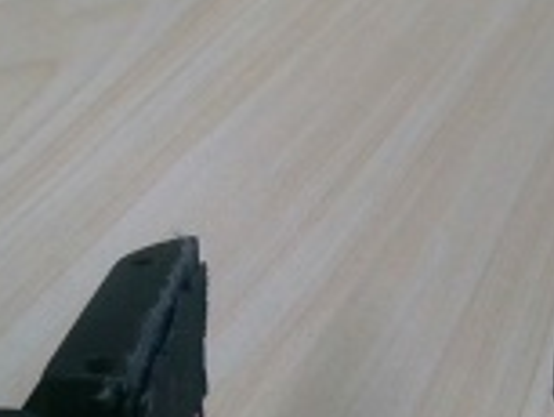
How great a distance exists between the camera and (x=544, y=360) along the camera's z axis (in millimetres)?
186

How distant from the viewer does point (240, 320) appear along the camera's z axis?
17.8cm

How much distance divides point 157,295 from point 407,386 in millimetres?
101

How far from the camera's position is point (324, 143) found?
0.223 metres

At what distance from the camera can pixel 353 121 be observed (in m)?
0.232

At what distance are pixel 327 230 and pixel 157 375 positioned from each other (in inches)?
4.98

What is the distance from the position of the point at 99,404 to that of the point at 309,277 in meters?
0.122

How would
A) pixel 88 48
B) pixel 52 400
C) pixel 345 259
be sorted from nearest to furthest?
pixel 52 400 < pixel 345 259 < pixel 88 48

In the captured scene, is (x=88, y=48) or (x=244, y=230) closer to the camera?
(x=244, y=230)

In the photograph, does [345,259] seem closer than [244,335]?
No

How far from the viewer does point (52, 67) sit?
0.223 m

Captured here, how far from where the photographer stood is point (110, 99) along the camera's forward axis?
21.8 centimetres

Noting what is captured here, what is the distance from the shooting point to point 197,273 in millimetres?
106

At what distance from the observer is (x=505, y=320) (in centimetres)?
19.2

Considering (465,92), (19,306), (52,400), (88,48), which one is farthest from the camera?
(465,92)

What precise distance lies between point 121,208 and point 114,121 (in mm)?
30

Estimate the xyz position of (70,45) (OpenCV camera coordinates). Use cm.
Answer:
(-5.8, -4.6, 23.0)

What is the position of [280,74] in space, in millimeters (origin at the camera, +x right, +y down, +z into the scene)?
(1, -40, 240)

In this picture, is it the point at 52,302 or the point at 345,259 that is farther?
the point at 345,259

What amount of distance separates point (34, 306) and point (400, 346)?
8.2cm

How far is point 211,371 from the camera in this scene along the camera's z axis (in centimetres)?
16.8

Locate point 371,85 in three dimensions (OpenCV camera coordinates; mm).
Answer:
(30, -38, 245)
